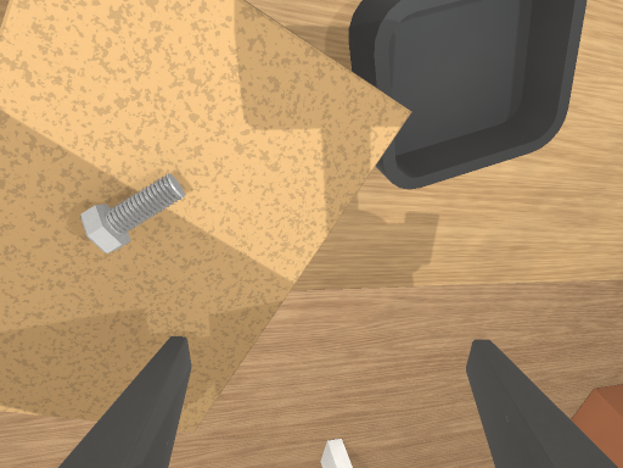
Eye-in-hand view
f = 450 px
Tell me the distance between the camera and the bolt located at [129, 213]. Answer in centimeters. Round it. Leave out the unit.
12
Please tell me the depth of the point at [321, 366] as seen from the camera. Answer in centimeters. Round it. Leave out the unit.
133
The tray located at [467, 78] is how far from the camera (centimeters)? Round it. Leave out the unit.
24
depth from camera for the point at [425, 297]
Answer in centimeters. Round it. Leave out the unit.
130
